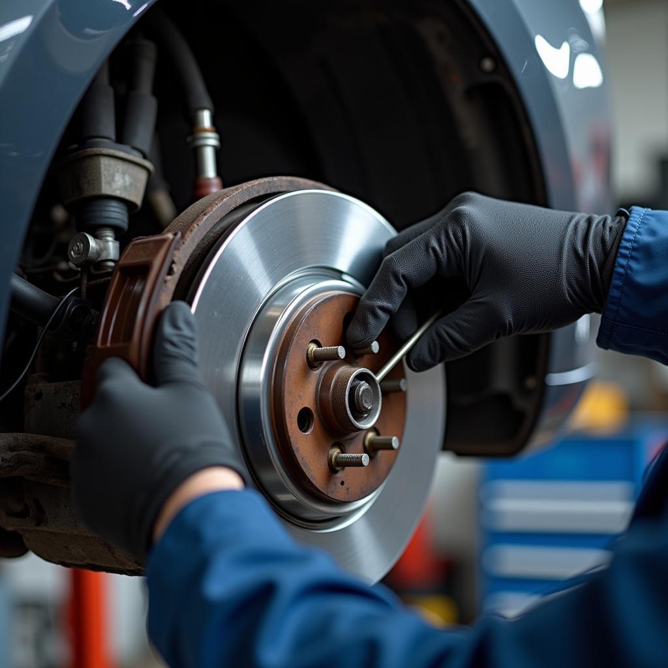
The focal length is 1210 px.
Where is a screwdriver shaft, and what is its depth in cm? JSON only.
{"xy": [406, 347], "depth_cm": 87.1}
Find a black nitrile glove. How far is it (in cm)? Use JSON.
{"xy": [494, 273], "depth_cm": 87.3}
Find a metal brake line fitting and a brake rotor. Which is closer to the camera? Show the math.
Metal brake line fitting: at (205, 154), depth: about 89.5 cm
Brake rotor: at (277, 373), depth: about 78.6 cm
Comparison: 78.6 < 89.5
Closer: brake rotor
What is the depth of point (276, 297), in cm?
80.6
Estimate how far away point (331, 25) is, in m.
0.994
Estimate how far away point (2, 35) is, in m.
0.682
